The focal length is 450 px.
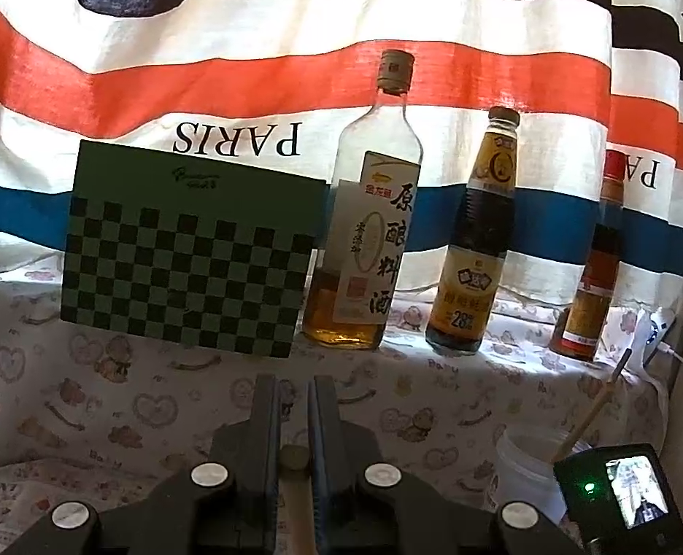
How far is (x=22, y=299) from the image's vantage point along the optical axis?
28.9cm

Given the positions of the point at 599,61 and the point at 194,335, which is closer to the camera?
the point at 194,335

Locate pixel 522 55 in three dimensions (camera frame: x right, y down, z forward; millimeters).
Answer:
(192, -225, 396)

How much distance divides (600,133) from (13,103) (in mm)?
539

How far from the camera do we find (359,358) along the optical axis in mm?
364

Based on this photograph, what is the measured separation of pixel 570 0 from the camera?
1.133 ft

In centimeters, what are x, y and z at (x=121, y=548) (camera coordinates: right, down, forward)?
(-3.7, 4.8, 6.1)

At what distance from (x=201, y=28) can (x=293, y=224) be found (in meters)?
0.187

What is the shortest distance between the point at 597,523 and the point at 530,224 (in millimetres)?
295

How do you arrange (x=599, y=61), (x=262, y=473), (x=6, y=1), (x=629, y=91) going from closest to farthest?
1. (x=262, y=473)
2. (x=6, y=1)
3. (x=599, y=61)
4. (x=629, y=91)

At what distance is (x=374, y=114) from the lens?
0.358 meters

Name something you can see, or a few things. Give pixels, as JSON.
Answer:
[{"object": "chopstick", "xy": [292, 456]}]

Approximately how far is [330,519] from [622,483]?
0.201 m

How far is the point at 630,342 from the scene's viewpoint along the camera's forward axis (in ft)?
1.649

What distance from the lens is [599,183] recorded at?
1.293ft

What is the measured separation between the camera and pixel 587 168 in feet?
1.248

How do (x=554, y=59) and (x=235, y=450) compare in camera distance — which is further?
(x=554, y=59)

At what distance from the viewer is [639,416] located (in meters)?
0.471
